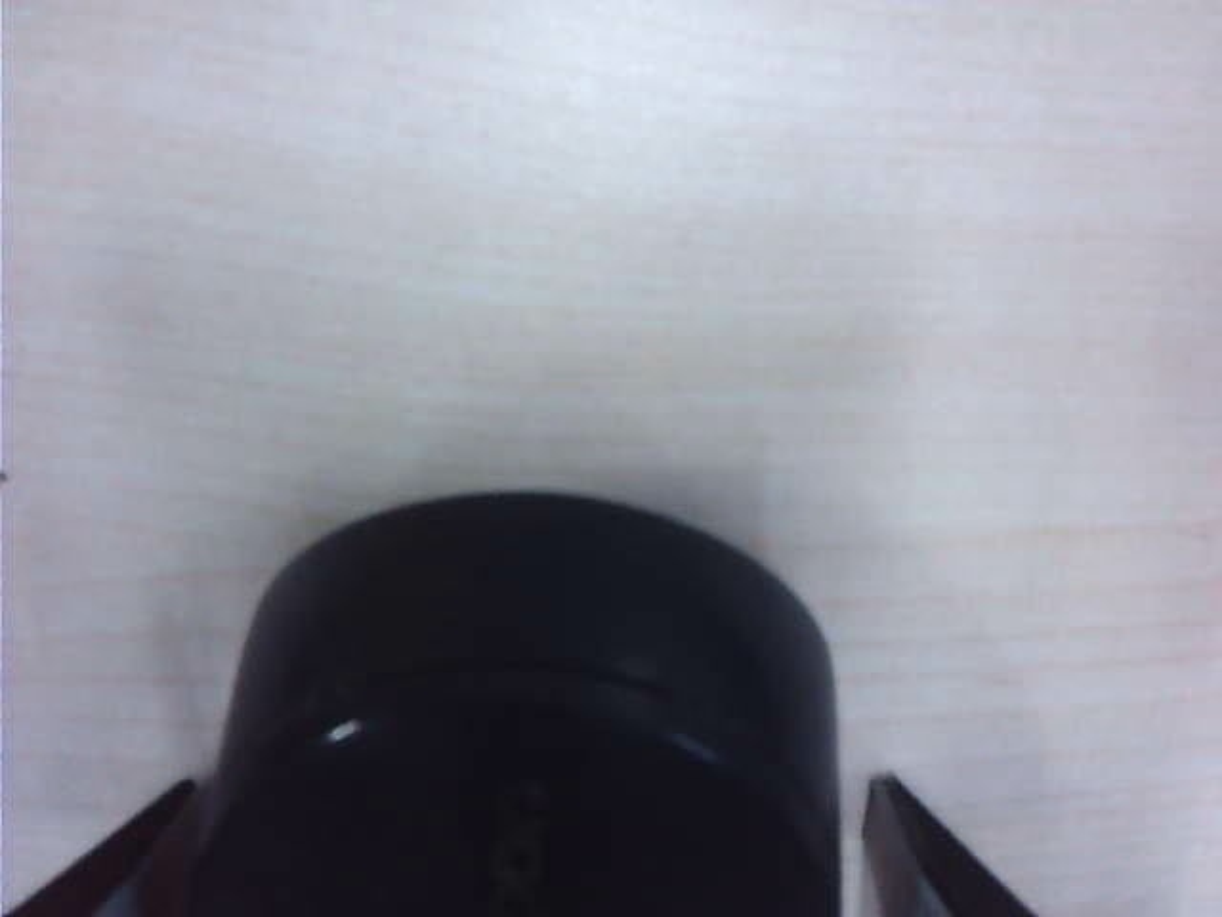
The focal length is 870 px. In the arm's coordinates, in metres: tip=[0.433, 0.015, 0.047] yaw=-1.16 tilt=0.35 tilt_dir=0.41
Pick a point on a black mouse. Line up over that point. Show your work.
Black mouse: at (535, 705)
Spot straight below the gripper: (550, 744)
Error right in the picture ≈ 0.002 m
Error up in the picture ≈ 0.022 m
Picture right, in the arm's axes = (cos(yaw), sin(yaw)) = (cos(-1.16), sin(-1.16)) = (0.399, -0.917)
Picture up, in the arm's axes = (-sin(yaw), cos(yaw)) = (0.917, 0.399)
Move = error right × picture right + error up × picture up = 0.002 × (0.399, -0.917) + 0.022 × (0.917, 0.399) = (0.021, 0.007) m
Target = tip + move = (0.433, 0.015) + (0.021, 0.007) = (0.454, 0.022) m
Distance to move = √(0.021² + 0.007²) = 0.022 m
Lined up before the move (within 0.02 m)? 0.022 ≥ 0.02, so no
